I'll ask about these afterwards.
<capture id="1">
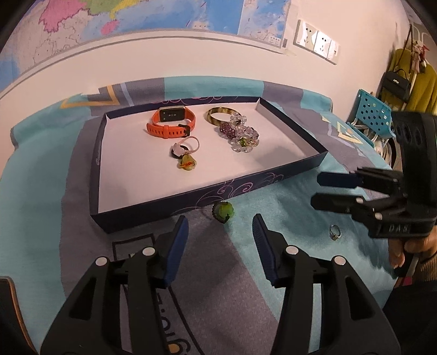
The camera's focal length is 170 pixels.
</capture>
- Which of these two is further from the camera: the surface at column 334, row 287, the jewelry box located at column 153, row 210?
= jewelry box located at column 153, row 210
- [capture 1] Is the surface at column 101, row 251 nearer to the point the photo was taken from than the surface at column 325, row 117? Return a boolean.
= True
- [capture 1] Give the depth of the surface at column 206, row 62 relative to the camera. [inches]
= 12.4
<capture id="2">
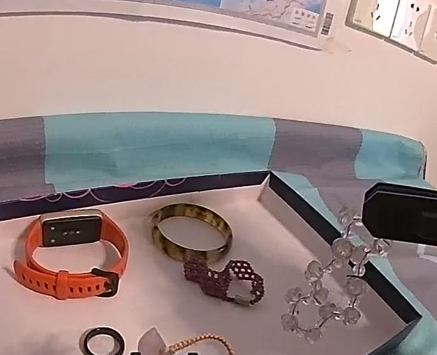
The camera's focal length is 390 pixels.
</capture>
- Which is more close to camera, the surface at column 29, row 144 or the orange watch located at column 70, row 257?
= orange watch located at column 70, row 257
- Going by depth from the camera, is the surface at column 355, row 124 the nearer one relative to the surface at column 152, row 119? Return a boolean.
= False
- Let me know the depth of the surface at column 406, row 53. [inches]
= 21.3
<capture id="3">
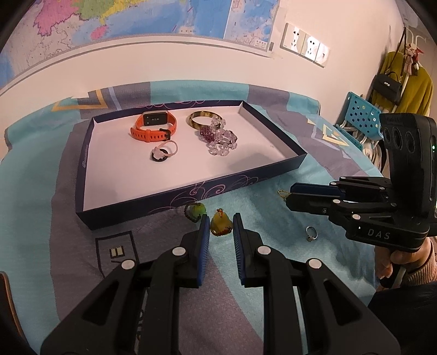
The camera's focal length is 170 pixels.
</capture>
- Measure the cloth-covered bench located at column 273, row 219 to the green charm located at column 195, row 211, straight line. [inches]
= 3.5
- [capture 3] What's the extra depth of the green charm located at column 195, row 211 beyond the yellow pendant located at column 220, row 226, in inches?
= 1.5
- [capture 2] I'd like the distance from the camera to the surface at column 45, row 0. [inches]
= 11.0
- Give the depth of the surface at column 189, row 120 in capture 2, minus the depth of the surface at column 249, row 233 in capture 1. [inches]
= 9.9
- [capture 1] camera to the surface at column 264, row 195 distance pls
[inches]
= 7.2
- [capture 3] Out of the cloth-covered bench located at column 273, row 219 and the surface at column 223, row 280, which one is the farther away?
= cloth-covered bench located at column 273, row 219
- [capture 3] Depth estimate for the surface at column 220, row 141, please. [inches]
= 9.7
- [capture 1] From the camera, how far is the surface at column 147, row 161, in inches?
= 7.3
